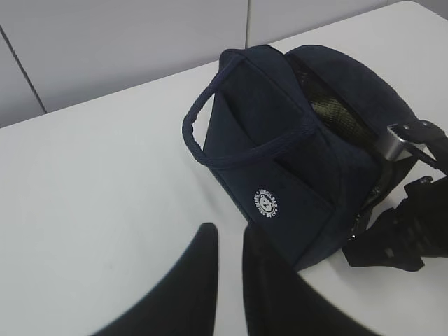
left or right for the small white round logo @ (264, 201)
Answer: Right
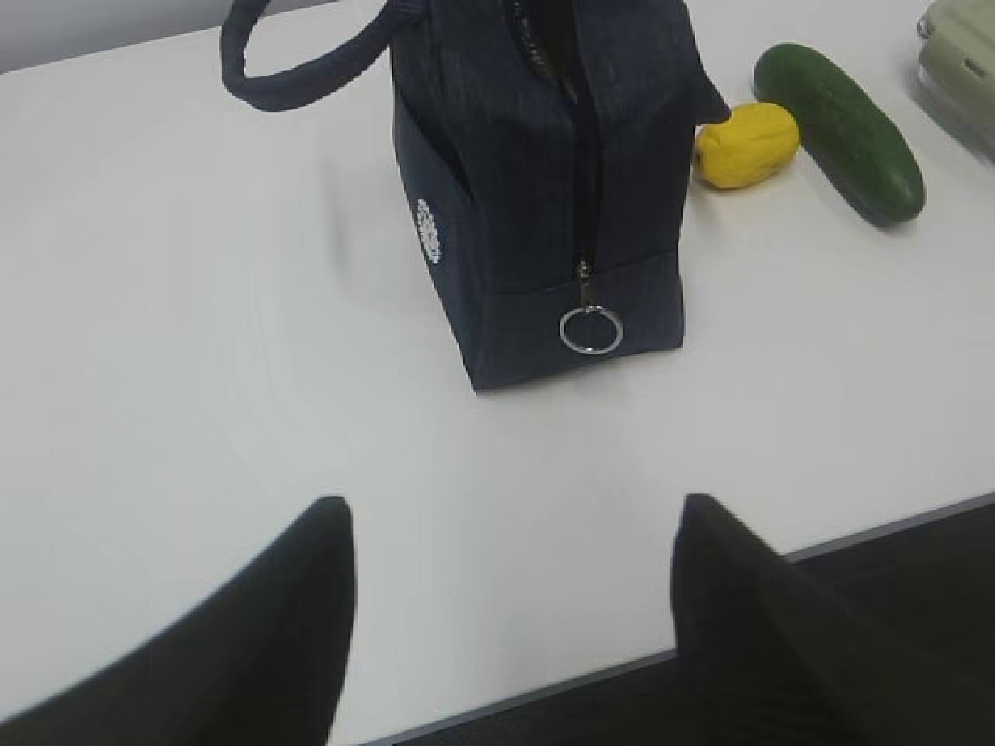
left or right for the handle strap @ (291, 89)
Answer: Left
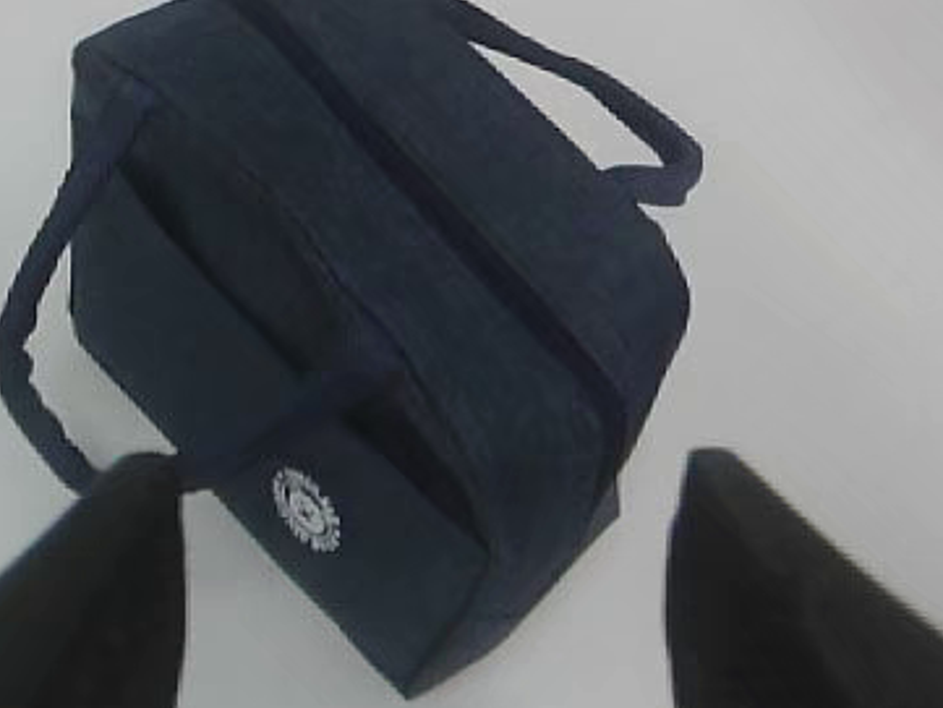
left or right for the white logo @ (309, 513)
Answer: Left
